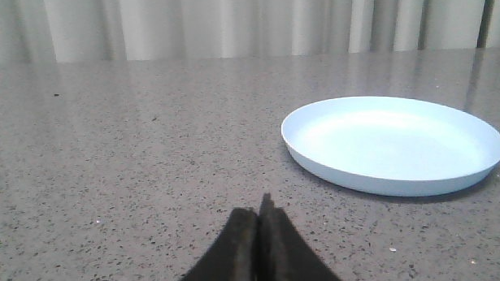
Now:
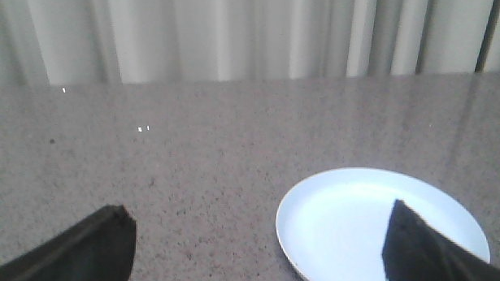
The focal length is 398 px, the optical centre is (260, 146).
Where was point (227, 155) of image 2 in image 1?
[231, 100]
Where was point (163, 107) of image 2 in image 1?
[167, 74]
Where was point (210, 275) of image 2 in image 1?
[213, 174]
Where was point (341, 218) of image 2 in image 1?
[348, 137]
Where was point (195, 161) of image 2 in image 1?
[199, 104]
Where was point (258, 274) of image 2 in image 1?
[263, 172]
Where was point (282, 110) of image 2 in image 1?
[286, 74]
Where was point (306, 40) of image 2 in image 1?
[309, 16]
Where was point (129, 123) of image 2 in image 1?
[133, 83]
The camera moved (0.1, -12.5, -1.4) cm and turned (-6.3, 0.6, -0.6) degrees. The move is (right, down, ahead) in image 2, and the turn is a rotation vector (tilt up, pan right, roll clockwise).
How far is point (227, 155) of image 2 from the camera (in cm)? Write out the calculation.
Match in image 1: (231, 100)
Lens distortion: small
Without the rotation = (231, 100) rotated by (6.3, -0.6, 0.6) degrees = (227, 55)
Parallax in y = 55 - 155 = -100 px
Pixels from centre = 55 - 146 = -91 px
Depth = (focal length × move down - pixels from centre × move ahead) / parallax = (398 × (-12.5) - (-91) × (-1.4)) / (-100) = (-4975 - 127.4) / (-100) = -5102.4 / (-100) = 51.0 cm
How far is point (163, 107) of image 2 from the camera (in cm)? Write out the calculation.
Match in image 1: (167, 74)
Lens distortion: small
Without the rotation = (167, 74) rotated by (6.3, -0.6, 0.6) degrees = (161, 26)
Parallax in y = 26 - 107 = -81 px
Pixels from centre = 26 - 146 = -120 px
Depth = (focal length × move down - pixels from centre × move ahead) / parallax = (398 × (-12.5) - (-120) × (-1.4)) / (-81) = (-4975 - 168) / (-81) = -5143 / (-81) = 63.5 cm
